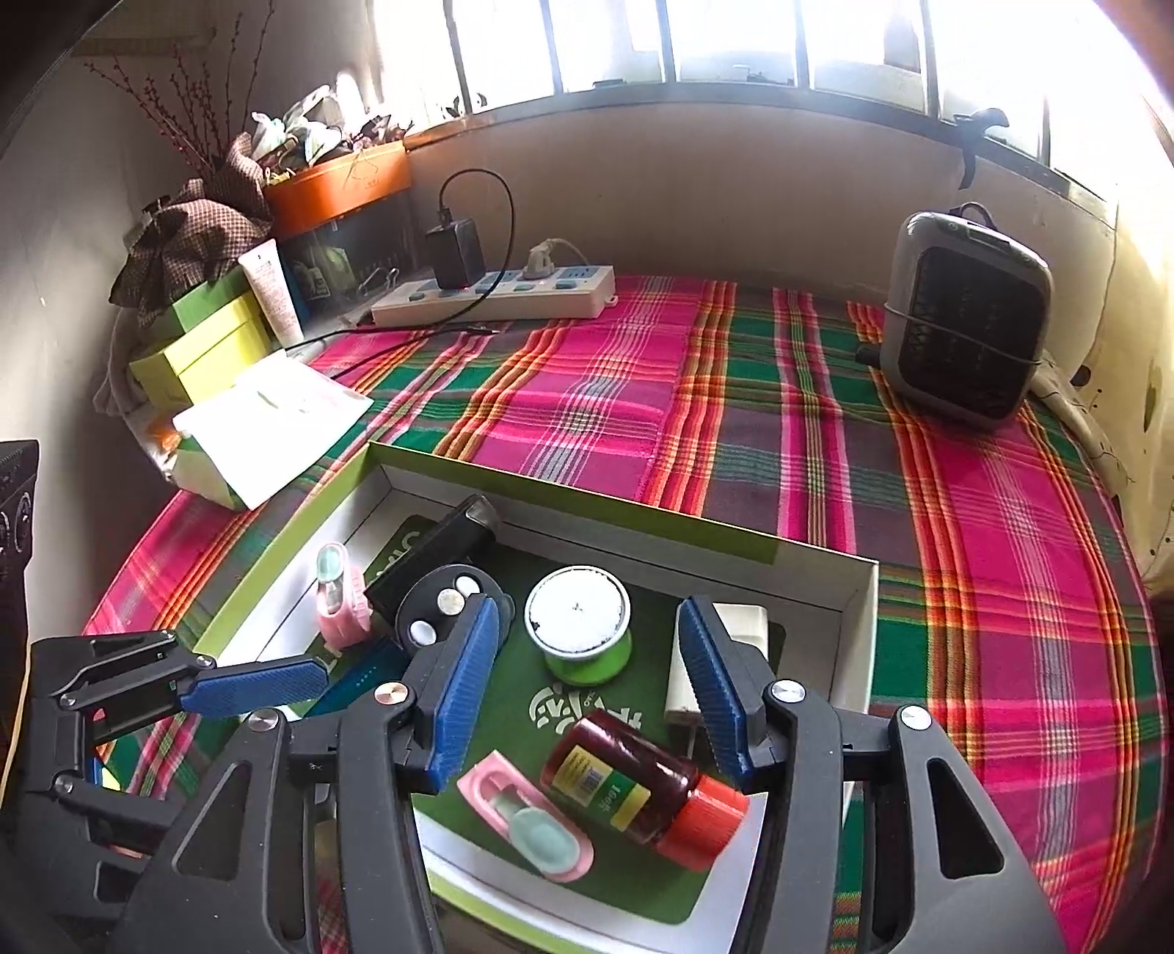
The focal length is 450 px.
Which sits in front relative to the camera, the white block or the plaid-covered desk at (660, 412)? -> white block
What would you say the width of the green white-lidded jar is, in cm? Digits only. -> 3.3
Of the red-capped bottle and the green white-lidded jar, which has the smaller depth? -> red-capped bottle
